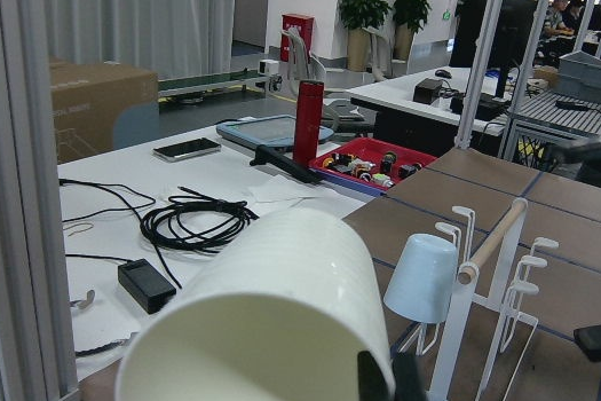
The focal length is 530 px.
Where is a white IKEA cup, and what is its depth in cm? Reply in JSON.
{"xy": [253, 350], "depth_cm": 20.2}
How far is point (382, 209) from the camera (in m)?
1.046
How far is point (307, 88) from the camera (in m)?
1.313
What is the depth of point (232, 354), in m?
0.197
